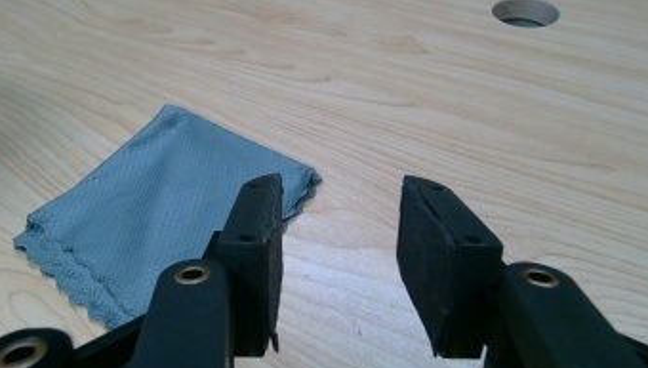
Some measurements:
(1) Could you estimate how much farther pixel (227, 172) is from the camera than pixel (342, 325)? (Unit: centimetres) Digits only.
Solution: 6.6
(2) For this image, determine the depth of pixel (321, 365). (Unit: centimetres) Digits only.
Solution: 16.4
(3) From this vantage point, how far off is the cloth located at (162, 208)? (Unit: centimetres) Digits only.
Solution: 22.6
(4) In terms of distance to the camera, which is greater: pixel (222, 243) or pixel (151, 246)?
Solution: pixel (151, 246)
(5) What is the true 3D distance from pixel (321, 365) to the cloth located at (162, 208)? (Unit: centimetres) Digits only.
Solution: 12.3
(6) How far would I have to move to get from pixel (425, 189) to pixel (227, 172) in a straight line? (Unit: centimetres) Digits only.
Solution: 17.4
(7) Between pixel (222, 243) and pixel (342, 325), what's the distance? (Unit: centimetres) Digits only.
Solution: 11.4
